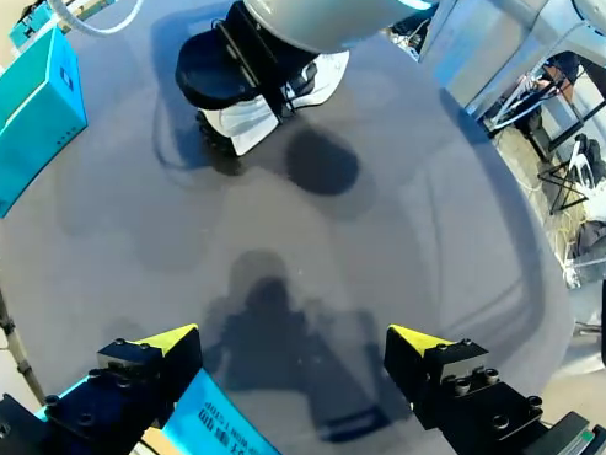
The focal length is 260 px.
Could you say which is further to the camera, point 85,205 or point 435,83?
point 435,83

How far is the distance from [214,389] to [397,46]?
0.713 meters

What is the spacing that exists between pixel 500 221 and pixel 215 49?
0.493 metres

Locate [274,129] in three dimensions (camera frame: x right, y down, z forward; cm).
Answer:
(-4.0, -14.2, 35.9)

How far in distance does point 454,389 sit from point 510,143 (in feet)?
7.415

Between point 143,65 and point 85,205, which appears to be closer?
point 85,205

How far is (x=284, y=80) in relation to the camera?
0.633 ft

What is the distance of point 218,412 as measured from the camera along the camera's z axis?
21.6 centimetres

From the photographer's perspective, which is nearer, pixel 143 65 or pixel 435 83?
pixel 143 65

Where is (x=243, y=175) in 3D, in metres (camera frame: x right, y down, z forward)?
(-0.078, -0.070, 0.336)

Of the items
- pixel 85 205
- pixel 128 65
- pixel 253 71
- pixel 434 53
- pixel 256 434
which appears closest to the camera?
pixel 253 71

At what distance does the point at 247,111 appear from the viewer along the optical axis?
0.956 ft

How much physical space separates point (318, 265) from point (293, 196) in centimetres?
9.4

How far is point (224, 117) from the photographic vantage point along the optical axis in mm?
276

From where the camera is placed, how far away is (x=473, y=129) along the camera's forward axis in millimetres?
416

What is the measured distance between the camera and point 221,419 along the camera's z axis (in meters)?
0.210

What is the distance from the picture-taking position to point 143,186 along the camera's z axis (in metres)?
0.316

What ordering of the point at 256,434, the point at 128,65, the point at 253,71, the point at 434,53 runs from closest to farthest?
the point at 253,71 → the point at 256,434 → the point at 128,65 → the point at 434,53

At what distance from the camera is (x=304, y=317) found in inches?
11.79

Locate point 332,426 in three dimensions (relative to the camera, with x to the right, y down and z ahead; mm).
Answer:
(41, 259, 266)

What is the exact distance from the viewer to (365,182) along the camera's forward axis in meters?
0.354

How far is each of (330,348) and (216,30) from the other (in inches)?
13.84

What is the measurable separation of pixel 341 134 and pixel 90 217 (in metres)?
0.402
